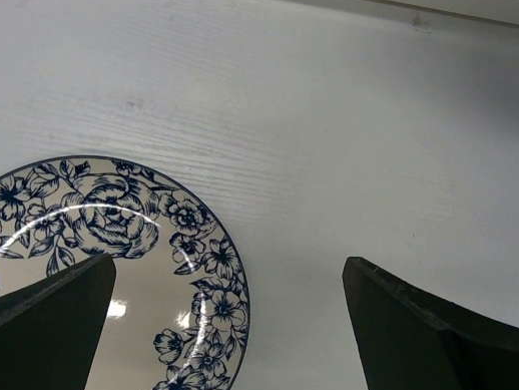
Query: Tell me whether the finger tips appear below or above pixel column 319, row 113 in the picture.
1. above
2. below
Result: 2.
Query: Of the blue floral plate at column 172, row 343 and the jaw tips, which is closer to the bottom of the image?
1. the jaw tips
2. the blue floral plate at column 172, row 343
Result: 2.
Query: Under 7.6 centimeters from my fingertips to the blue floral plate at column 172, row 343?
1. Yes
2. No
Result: 2.
